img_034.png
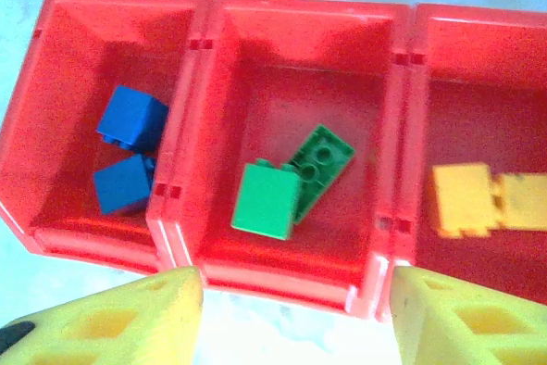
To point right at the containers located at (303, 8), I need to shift 0 inches right and 2 inches up.
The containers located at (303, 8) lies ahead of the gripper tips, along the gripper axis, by 6 inches.
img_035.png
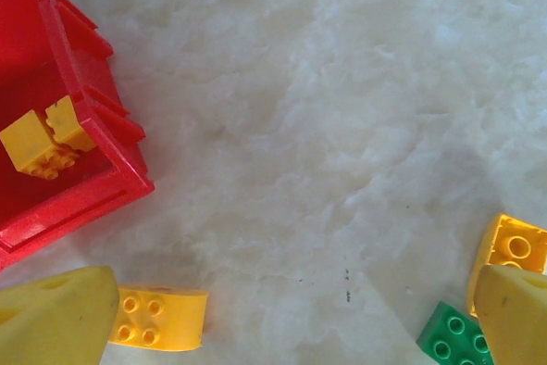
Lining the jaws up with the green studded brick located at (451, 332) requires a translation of 4 inches right and 5 inches down.
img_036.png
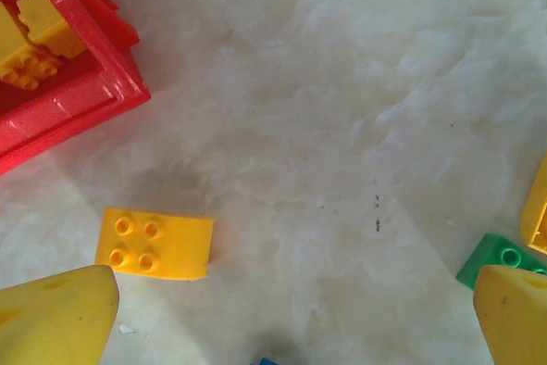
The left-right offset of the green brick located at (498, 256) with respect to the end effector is 4 inches right.
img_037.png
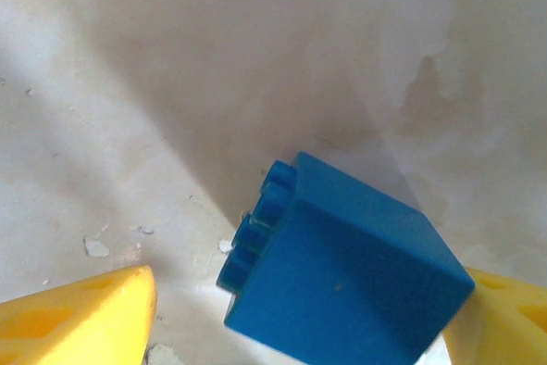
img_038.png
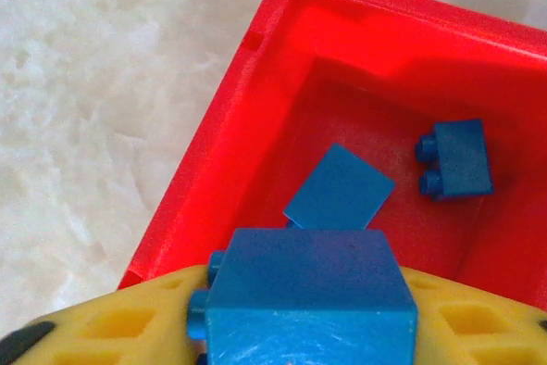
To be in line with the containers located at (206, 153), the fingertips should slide 1 inch left.
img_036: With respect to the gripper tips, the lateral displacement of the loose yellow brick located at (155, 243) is 3 inches left.
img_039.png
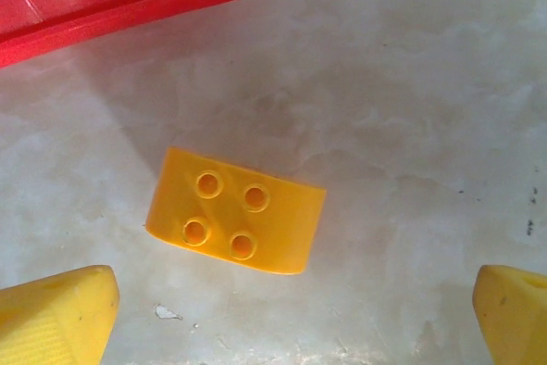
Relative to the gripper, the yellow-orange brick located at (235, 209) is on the left.
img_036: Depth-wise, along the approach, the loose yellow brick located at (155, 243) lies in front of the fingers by 3 inches.
